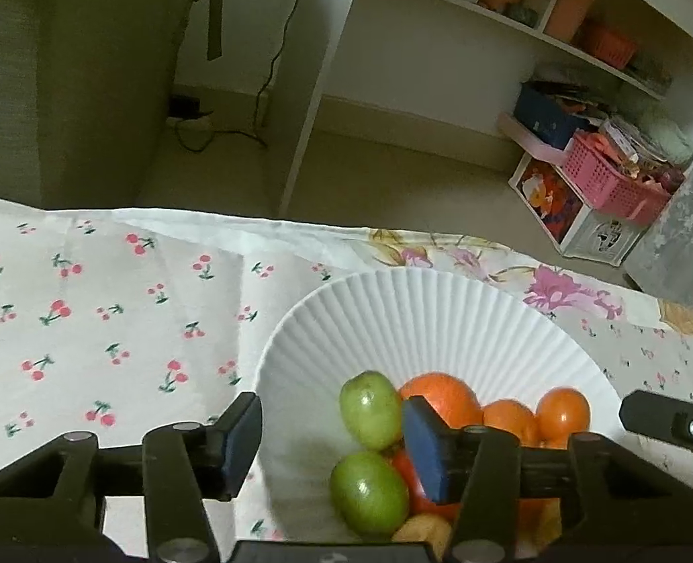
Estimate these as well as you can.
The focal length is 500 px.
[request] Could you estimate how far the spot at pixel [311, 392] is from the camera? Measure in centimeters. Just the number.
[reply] 21.9
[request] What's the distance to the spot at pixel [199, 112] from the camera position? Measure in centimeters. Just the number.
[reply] 105.5
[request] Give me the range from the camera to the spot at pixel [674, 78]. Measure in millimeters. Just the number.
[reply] 1049
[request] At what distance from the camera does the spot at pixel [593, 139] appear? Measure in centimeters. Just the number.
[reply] 105.9
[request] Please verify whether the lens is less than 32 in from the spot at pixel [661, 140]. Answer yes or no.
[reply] No.
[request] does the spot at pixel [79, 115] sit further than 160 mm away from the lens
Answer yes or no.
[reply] Yes.
